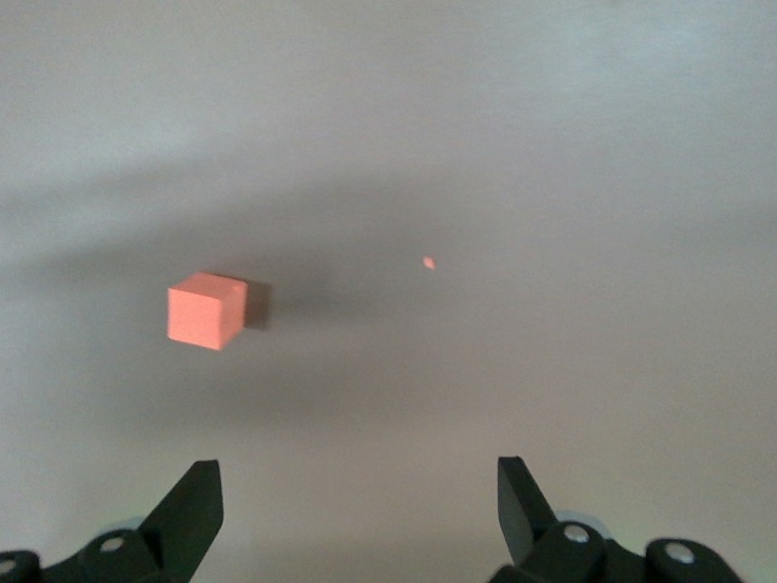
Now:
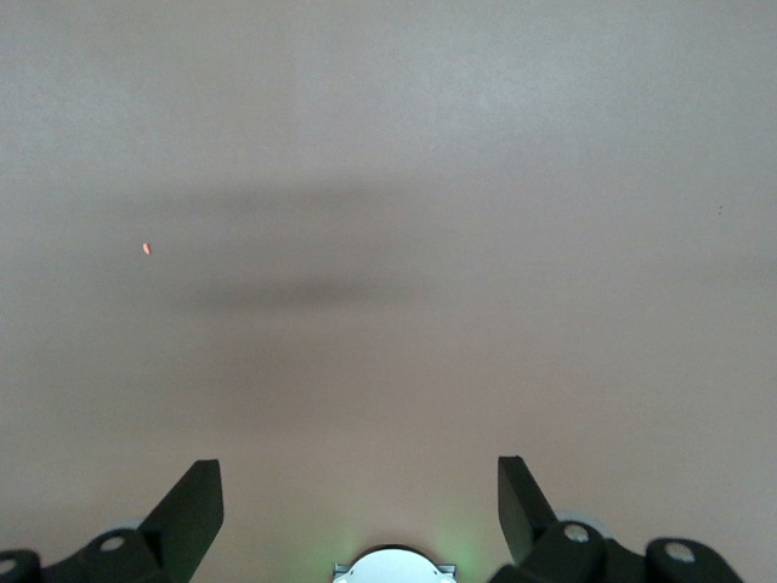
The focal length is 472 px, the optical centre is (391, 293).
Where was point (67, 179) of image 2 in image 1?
[342, 199]
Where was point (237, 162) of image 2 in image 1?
[541, 153]
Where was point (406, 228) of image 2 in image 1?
[758, 206]
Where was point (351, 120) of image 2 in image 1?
[693, 80]
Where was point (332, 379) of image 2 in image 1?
[644, 396]
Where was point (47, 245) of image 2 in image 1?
[320, 275]
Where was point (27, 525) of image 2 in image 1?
[292, 560]
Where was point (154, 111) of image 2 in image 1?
[444, 108]
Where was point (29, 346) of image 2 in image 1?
[298, 383]
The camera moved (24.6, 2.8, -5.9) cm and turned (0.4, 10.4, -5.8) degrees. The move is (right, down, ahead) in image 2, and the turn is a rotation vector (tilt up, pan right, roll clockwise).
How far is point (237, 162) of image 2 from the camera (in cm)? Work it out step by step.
Same point in image 1: (541, 153)
Lens distortion: small
Corrected for the turn = (541, 153) rotated by (-0.4, -10.4, 5.8) degrees = (463, 173)
Shift in x = 463 - 237 = 226 px
Pixels from centre = 463 - 391 = 72 px
Depth = (focal length * move right - pixels from centre * move ahead) / shift = (472 * 24.6 - 72 * (-5.9)) / 226 = (11611.2 - (-424.8)) / 226 = 12036 / 226 = 53.3 cm
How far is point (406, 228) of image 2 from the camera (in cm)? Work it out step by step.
Same point in image 1: (758, 206)
Lens distortion: small
Corrected for the turn = (758, 206) rotated by (-0.4, -10.4, 5.8) degrees = (642, 248)
Shift in x = 642 - 406 = 236 px
Pixels from centre = 642 - 391 = 251 px
Depth = (focal length * move right - pixels from centre * move ahead) / shift = (472 * 24.6 - 251 * (-5.9)) / 236 = (11611.2 - (-1480.9)) / 236 = 13092.1 / 236 = 55.5 cm
